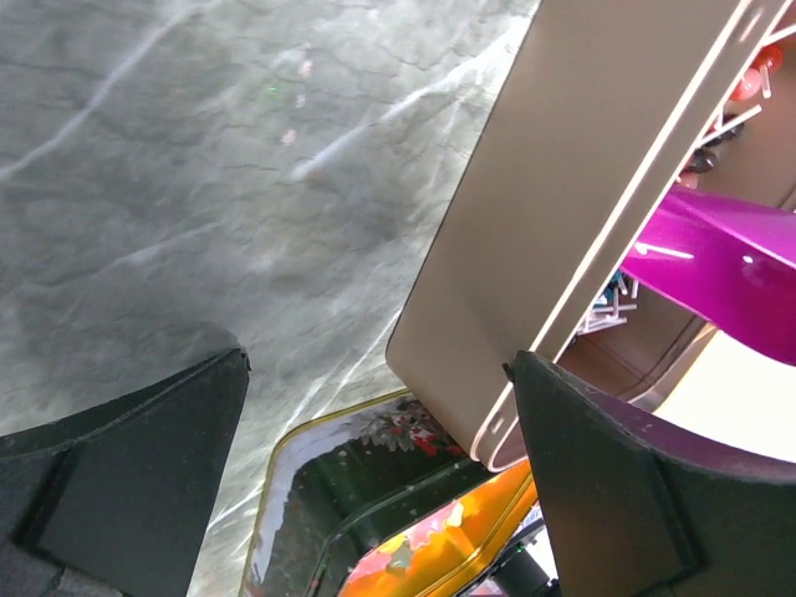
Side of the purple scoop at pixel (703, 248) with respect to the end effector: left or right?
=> The purple scoop at pixel (703, 248)? right.
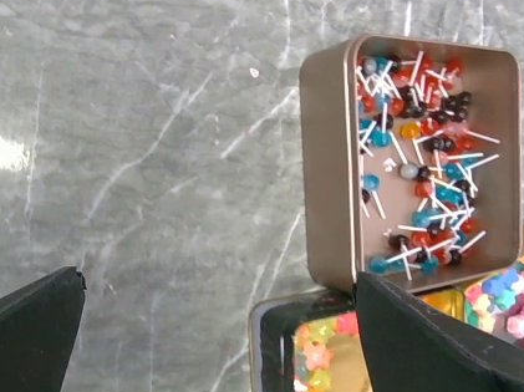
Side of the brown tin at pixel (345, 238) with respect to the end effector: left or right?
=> The brown tin at pixel (345, 238)? right.
